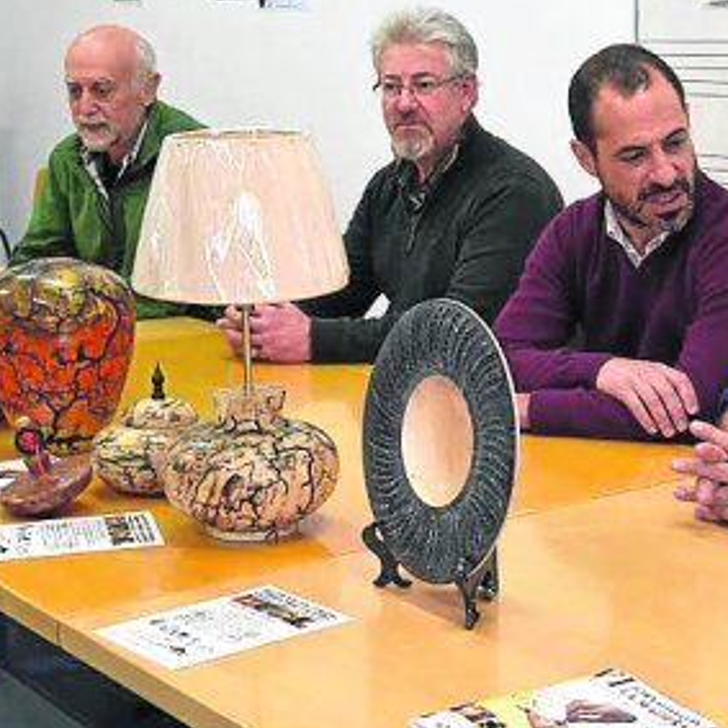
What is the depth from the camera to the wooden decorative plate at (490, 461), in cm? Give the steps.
Edge pixels: (439, 299), (439, 585)
Real size parallel to the image plane ~ 31.0 cm
Apparent size = 585 - 299 = 286 px
Focal length ~ 1580 px
Distance from the camera = focal length * real size / apparent size = 1580 * 31.0 / 286 = 171.3 cm
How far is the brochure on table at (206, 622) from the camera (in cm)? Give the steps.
Edge pixels: (96, 633), (348, 619)
Real size parallel to the image plane ~ 26.3 cm
Apparent size = sqrt((348 - 96)**2 + (633 - 619)**2) = 252 px
Distance from the camera = focal length * real size / apparent size = 1580 * 26.3 / 252 = 164.9 cm
